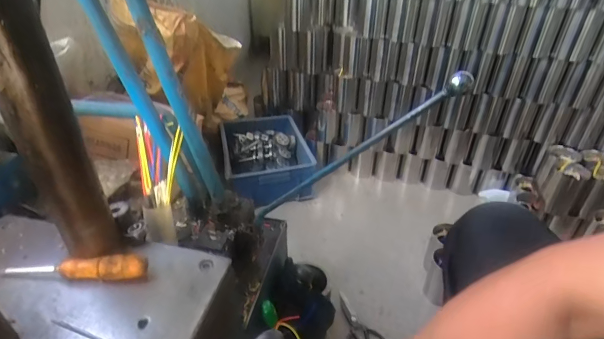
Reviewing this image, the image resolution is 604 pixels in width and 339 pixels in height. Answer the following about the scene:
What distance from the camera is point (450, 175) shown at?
130.1cm

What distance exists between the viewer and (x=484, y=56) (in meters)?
1.150

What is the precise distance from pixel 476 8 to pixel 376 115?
49.8 cm

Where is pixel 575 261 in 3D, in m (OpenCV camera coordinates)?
(0.255, 0.086, 0.349)

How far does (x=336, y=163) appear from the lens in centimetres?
55.0

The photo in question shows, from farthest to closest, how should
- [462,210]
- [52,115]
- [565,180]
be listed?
[462,210] > [565,180] > [52,115]

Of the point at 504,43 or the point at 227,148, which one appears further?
the point at 227,148

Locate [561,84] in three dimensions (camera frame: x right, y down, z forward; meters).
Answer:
(0.755, -0.248, 1.086)

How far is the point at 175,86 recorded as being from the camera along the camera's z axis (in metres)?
0.540

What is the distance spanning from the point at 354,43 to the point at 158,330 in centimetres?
99.3

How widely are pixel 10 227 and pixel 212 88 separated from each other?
0.769 metres

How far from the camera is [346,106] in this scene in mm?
1269

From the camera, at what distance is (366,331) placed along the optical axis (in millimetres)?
893

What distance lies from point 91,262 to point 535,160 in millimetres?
1232

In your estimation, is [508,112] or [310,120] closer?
[508,112]

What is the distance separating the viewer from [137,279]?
0.483 m

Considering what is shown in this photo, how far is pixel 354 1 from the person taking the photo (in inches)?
47.00

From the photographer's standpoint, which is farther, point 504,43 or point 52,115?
point 504,43

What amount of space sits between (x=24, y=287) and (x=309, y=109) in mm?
1194

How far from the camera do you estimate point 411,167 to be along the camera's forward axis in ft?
4.384

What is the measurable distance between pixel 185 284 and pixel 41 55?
0.995ft

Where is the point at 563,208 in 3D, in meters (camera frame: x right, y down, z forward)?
(0.734, 0.110, 1.048)

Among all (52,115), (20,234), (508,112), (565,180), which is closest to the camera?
(52,115)
